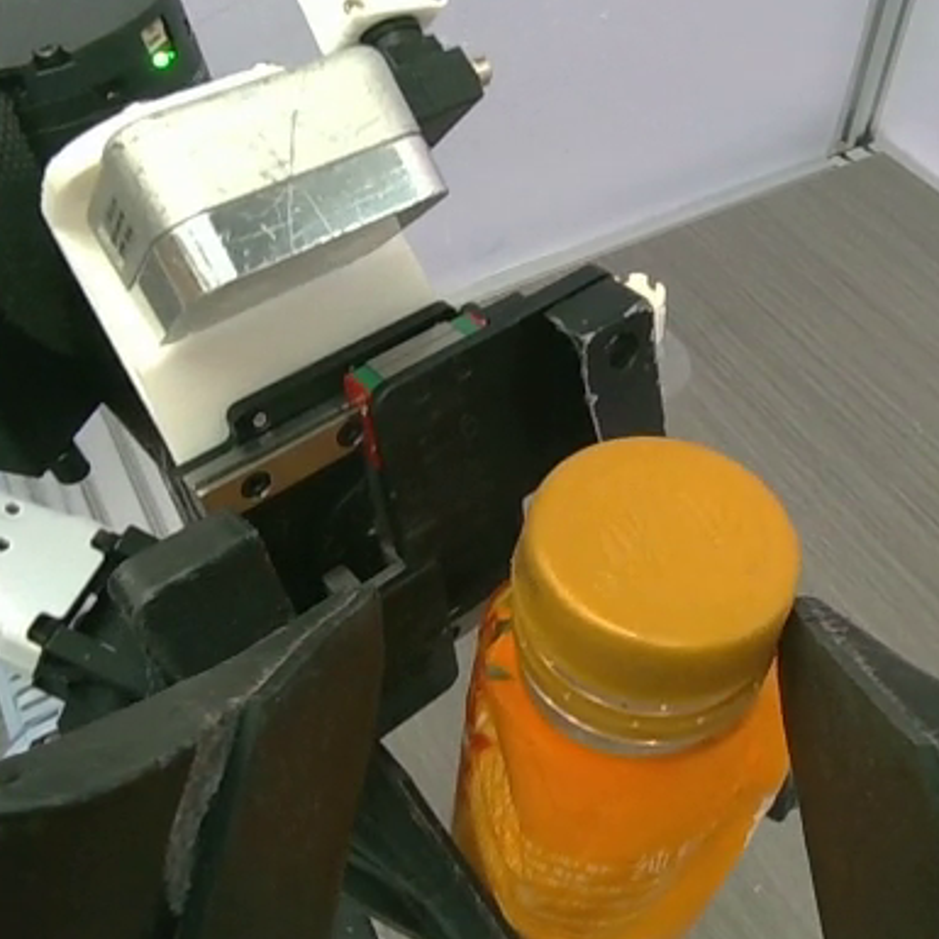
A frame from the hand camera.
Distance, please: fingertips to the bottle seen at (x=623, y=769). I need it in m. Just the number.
0.025
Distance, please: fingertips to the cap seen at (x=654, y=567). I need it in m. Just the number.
0.029
